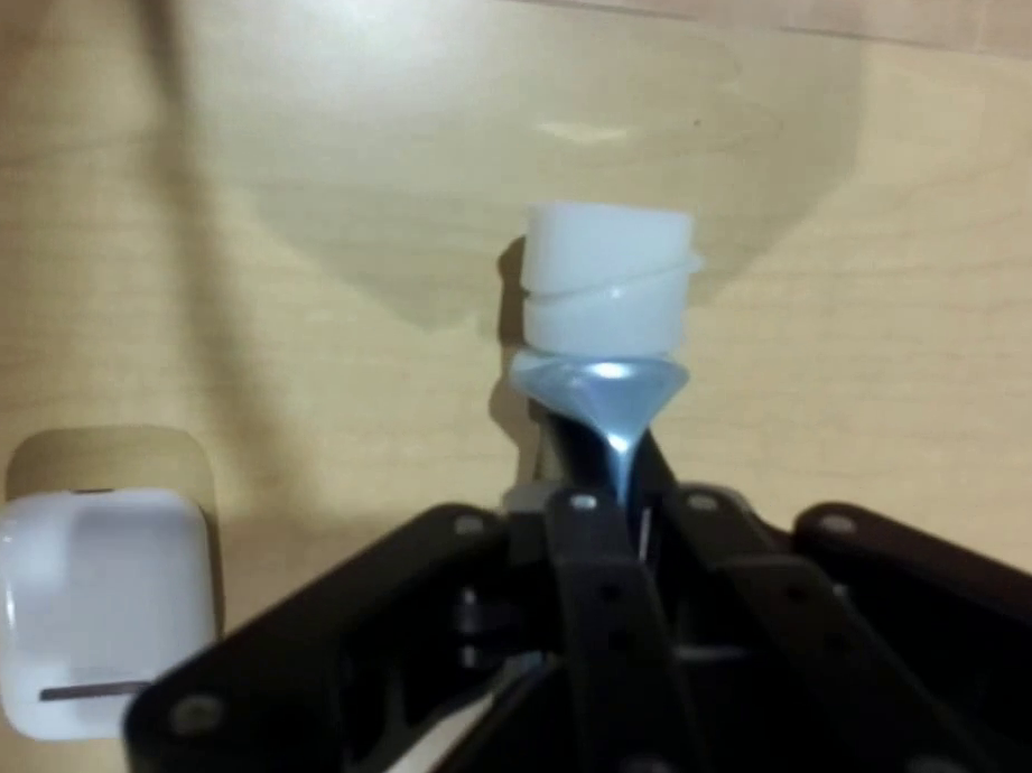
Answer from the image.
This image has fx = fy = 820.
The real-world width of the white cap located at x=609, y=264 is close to 3cm.
